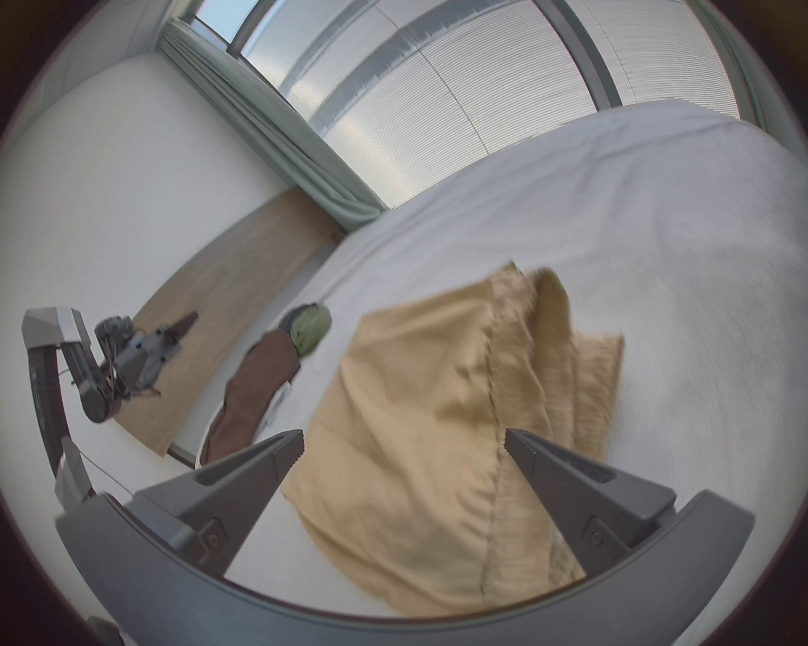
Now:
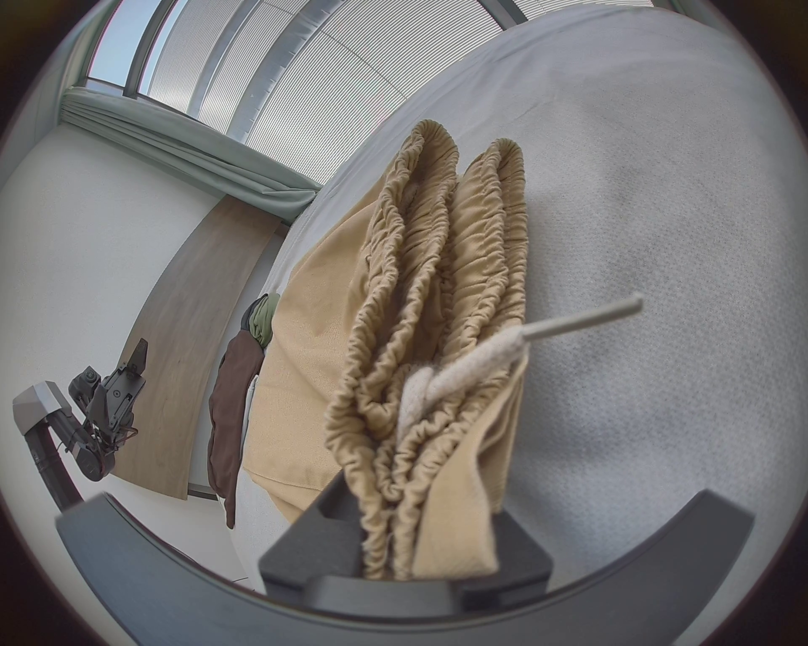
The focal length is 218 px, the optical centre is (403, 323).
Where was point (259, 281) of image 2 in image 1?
[302, 279]
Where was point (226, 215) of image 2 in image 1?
[290, 204]
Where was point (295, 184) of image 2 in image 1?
[362, 198]
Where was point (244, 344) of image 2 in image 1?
[281, 345]
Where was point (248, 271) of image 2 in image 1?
[296, 265]
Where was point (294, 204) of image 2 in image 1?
[357, 216]
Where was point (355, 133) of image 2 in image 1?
[433, 169]
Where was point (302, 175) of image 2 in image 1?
[371, 191]
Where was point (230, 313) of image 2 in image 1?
[266, 300]
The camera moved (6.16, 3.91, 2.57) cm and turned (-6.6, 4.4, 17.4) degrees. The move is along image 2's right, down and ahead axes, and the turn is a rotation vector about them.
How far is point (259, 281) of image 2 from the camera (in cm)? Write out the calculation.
Match in image 1: (302, 279)
Lens distortion: too large to triangulate
Depth by eye ≈ 97.7 cm
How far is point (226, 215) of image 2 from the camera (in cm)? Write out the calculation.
Match in image 1: (290, 204)
Lens distortion: too large to triangulate
Depth by eye ≈ 92.2 cm
